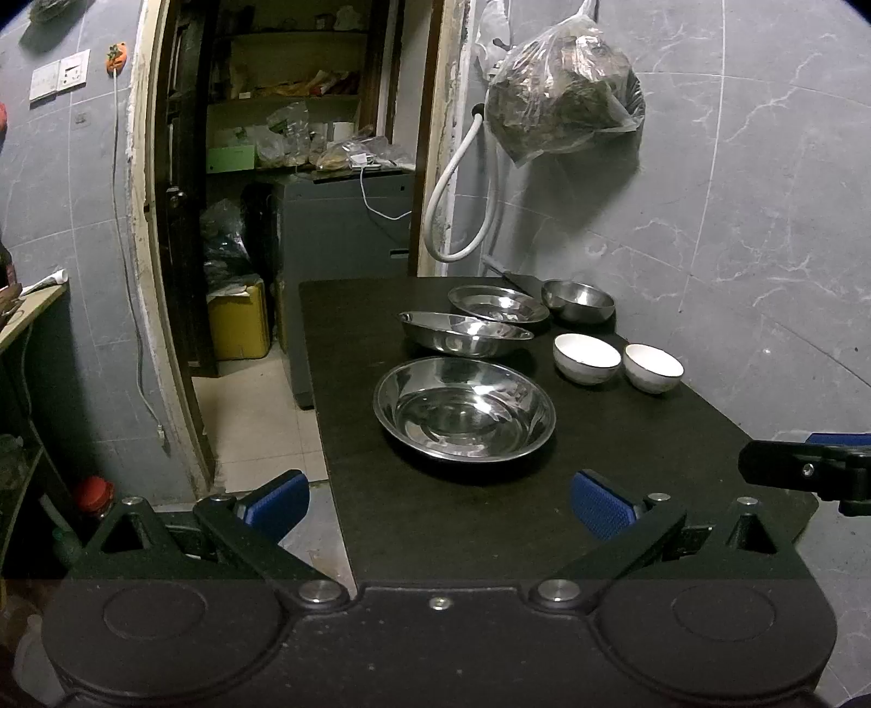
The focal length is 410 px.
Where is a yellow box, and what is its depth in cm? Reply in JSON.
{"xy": [237, 318], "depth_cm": 169.2}
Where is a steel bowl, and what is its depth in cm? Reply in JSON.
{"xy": [455, 409], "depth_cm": 38.8}
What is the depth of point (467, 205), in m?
0.974
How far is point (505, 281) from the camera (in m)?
0.810
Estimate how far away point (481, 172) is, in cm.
93.0
